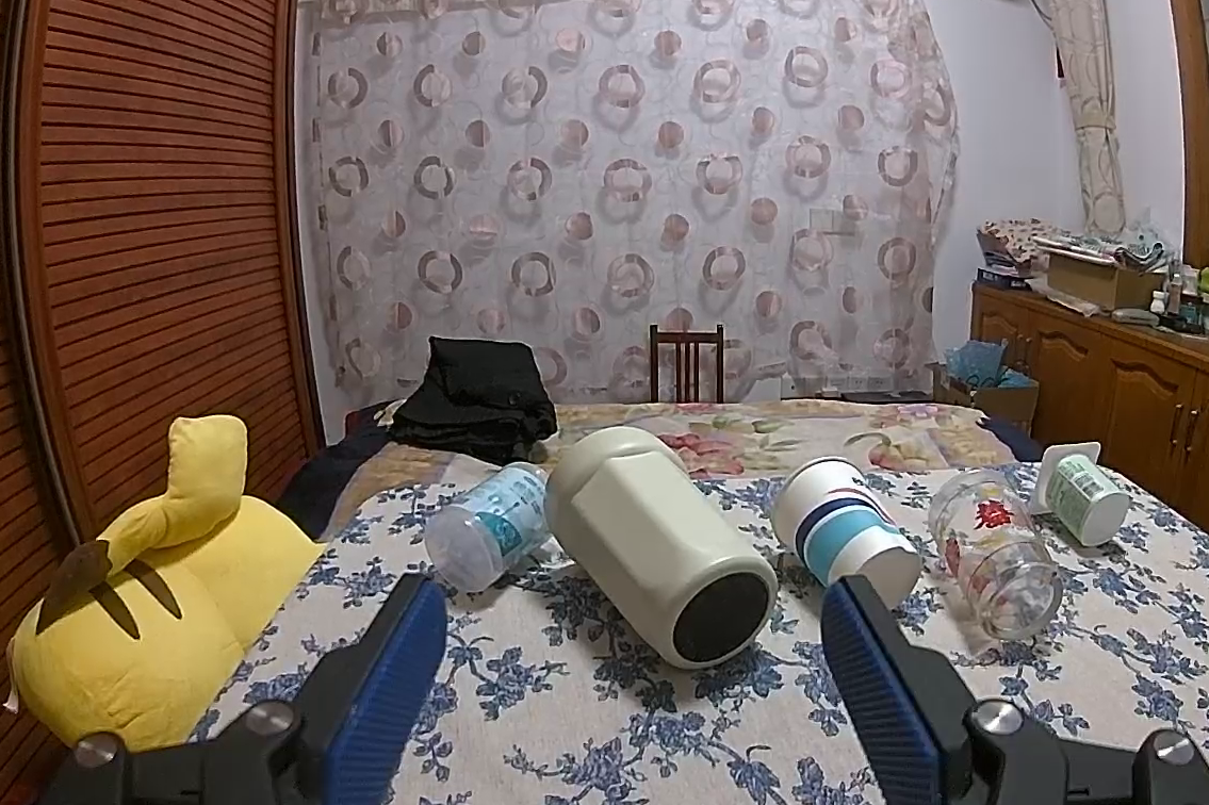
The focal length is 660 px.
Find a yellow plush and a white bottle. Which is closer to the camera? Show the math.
Yellow plush: at (147, 618), depth ~ 45.3 cm
White bottle: at (478, 536), depth ~ 36.0 cm
Compare the depths: 36.0 < 45.3
Answer: white bottle
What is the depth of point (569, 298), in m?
2.127
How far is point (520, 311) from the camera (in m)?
2.133
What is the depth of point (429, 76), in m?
1.881
